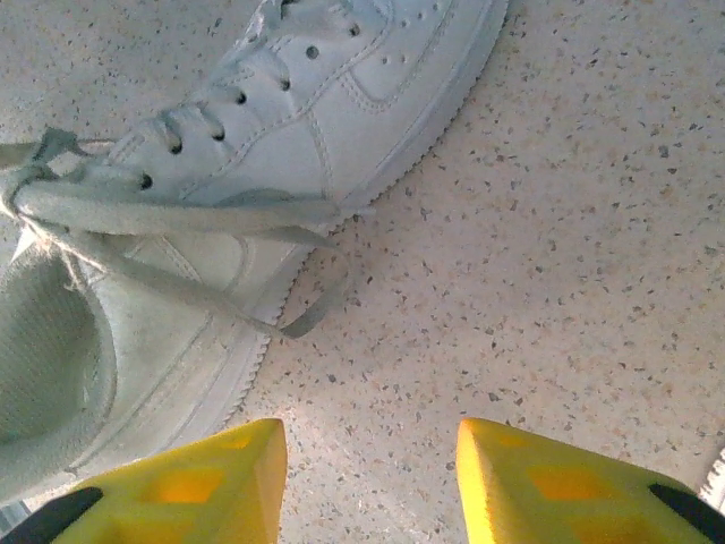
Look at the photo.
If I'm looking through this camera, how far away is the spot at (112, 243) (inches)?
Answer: 4.8 inches
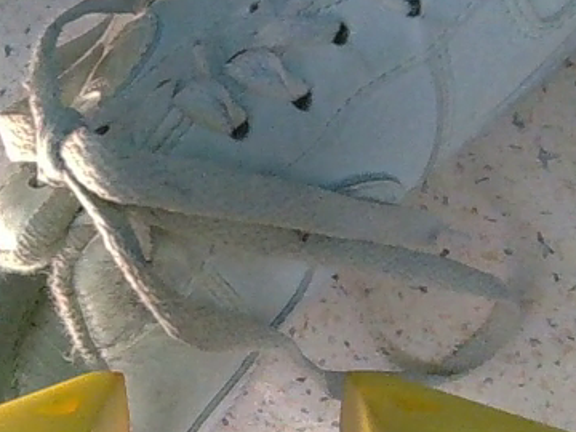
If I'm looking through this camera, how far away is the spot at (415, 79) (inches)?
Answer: 4.6 inches
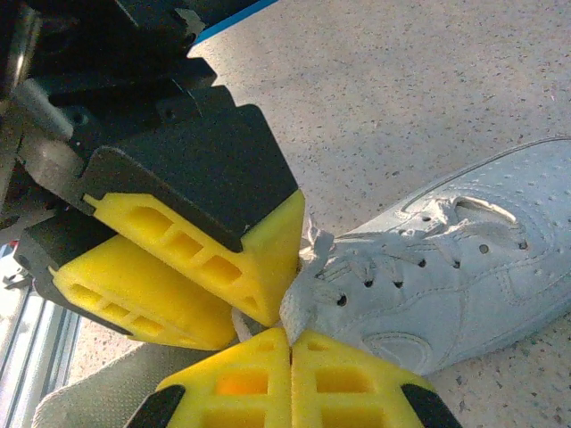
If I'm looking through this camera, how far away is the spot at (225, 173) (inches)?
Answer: 3.6 inches
